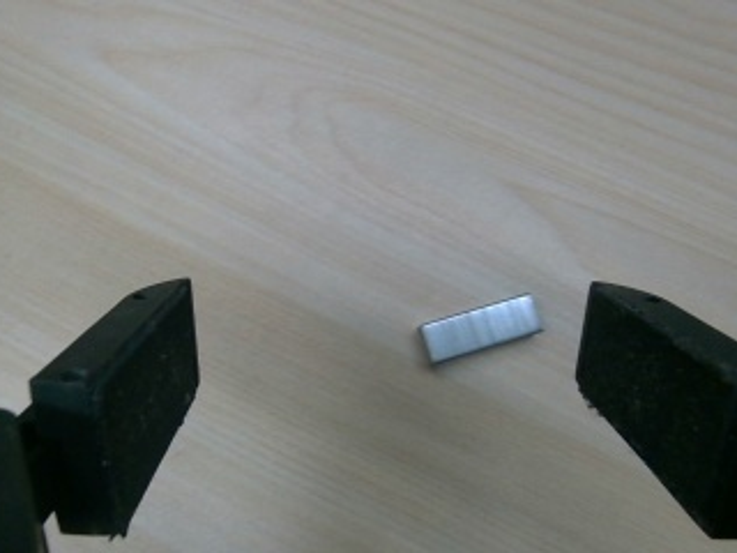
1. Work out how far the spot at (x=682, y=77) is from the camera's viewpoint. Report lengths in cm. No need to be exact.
19 cm
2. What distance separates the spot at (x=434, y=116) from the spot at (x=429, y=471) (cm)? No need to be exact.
12 cm
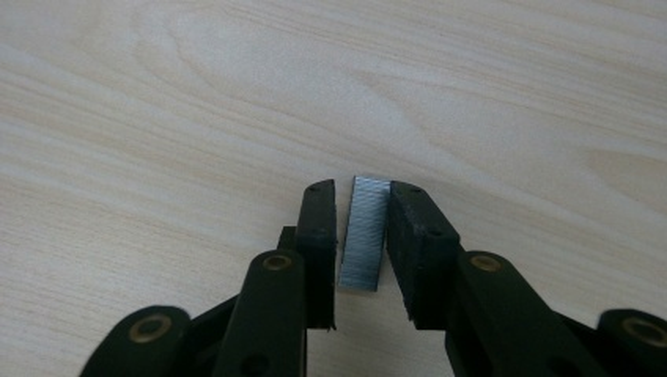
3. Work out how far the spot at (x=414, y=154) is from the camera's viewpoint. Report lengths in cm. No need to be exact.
12 cm
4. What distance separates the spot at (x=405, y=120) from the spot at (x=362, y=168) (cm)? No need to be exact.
2 cm
